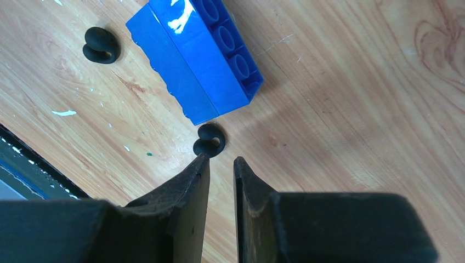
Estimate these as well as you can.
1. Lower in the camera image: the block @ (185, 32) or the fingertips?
the fingertips
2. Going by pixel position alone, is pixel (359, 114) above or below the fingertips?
above
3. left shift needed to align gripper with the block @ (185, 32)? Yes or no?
yes
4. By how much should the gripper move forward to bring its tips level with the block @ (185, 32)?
about 22 mm
